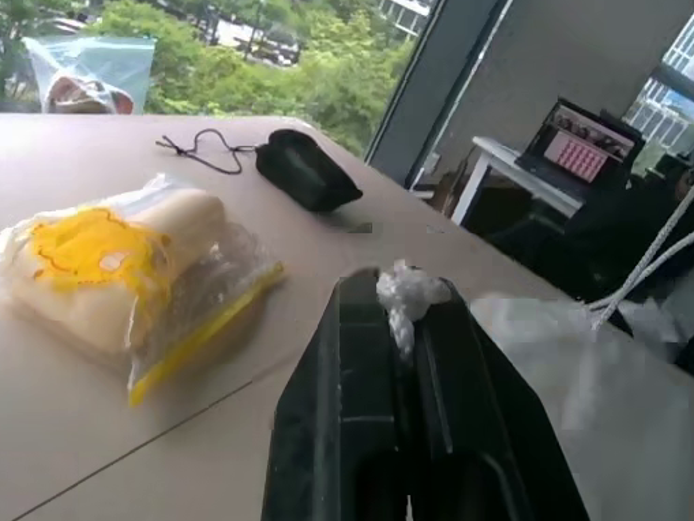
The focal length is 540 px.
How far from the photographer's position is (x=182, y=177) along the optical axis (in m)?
0.617

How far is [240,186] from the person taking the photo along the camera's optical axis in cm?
66.7

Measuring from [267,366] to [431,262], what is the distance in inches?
14.20

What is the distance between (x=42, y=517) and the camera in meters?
0.244

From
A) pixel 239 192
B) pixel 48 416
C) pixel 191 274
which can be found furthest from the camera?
pixel 239 192

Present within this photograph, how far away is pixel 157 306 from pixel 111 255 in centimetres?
4.3

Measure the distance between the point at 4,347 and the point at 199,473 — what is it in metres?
0.139

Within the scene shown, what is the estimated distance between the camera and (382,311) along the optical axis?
0.075 m

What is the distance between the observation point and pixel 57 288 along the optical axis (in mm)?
319

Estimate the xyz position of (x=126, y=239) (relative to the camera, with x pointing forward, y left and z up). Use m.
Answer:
(0.347, 0.144, 0.014)

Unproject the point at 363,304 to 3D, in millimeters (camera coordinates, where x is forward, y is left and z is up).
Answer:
(76, -2, -6)

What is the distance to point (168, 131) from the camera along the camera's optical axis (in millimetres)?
715

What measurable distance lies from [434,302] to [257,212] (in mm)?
561

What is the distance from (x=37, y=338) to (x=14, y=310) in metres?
0.029

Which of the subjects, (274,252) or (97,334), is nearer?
(97,334)

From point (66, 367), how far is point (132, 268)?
0.232 ft

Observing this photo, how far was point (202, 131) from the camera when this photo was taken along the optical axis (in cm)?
76.6

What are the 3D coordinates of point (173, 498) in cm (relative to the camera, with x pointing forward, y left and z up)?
(27.9, 9.1, -12.5)

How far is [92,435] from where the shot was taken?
289mm

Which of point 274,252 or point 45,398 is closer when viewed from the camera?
point 45,398

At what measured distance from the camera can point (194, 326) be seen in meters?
0.376

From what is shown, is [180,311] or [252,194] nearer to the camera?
[180,311]

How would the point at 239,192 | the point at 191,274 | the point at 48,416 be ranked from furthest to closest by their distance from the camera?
1. the point at 239,192
2. the point at 191,274
3. the point at 48,416
